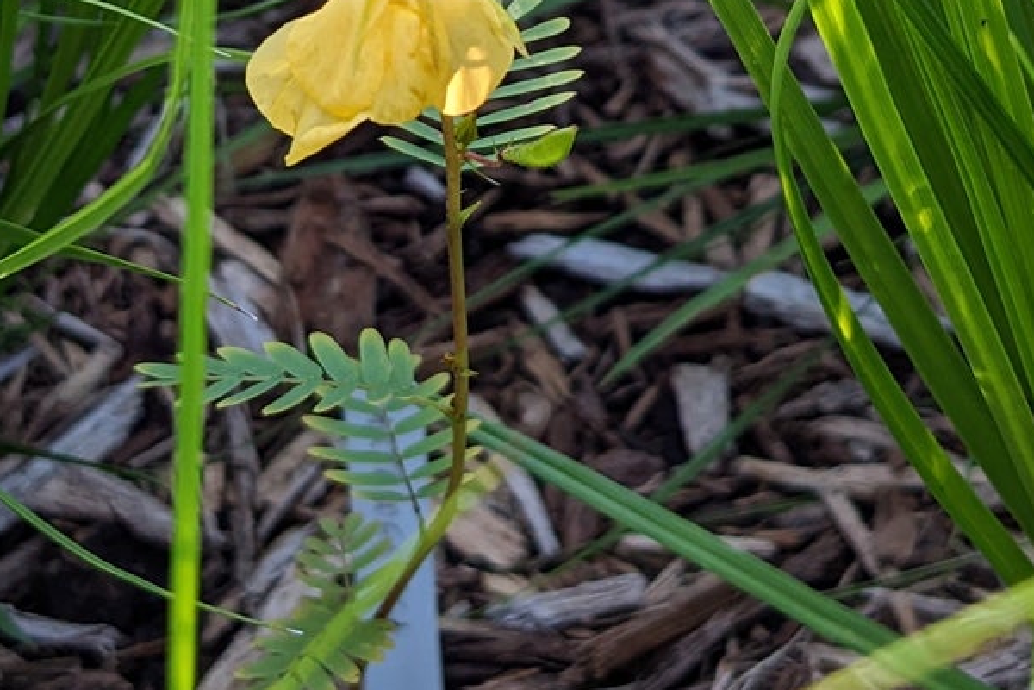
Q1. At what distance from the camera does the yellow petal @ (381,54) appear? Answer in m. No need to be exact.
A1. 0.40

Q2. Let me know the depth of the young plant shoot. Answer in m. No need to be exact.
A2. 0.40

